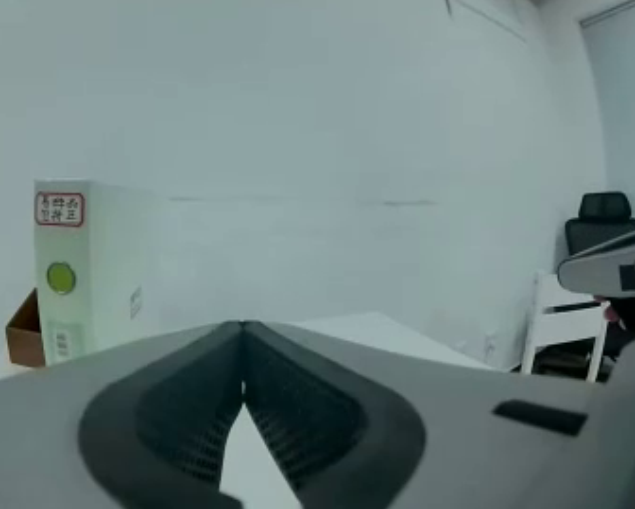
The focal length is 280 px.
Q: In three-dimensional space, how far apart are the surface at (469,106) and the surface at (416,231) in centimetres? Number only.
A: 71.3
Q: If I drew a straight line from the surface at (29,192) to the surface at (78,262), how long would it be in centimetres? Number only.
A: 70.4
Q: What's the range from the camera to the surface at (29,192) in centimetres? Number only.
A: 52.6
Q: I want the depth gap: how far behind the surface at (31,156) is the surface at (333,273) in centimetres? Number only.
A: 50.2
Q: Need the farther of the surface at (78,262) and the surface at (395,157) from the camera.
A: surface at (395,157)
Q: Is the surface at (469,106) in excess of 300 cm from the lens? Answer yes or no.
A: No.
